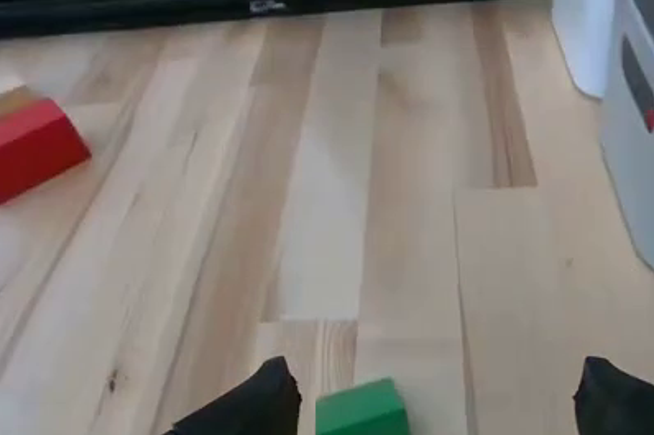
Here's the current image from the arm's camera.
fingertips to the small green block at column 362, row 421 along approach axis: 2.2 inches
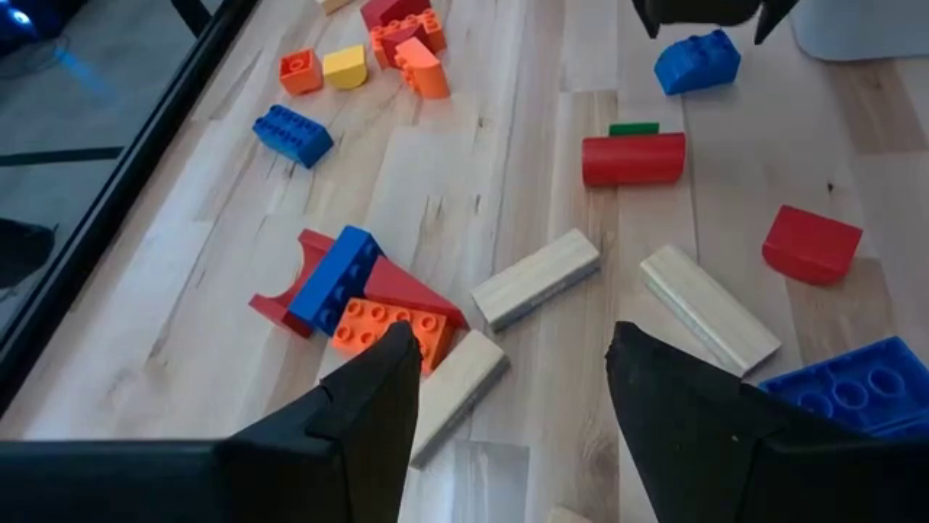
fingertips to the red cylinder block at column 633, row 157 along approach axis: 7.8 inches
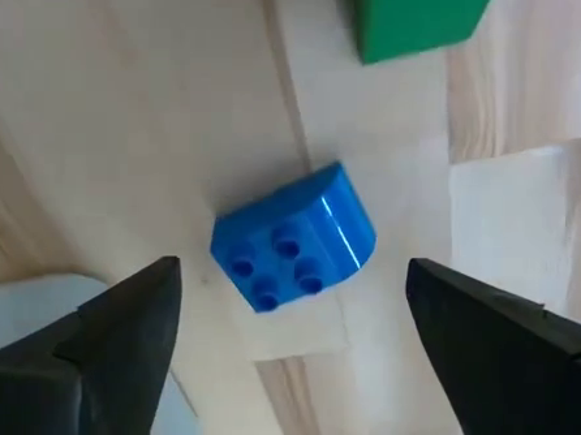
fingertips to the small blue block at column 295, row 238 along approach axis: 0.8 inches
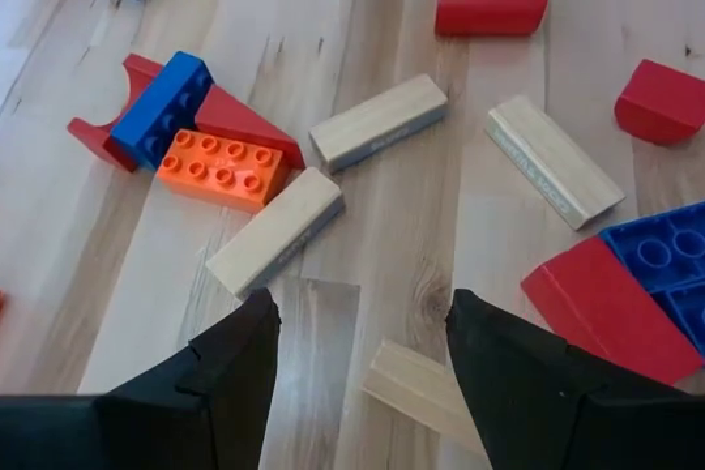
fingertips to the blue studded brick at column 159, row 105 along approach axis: 5.7 inches
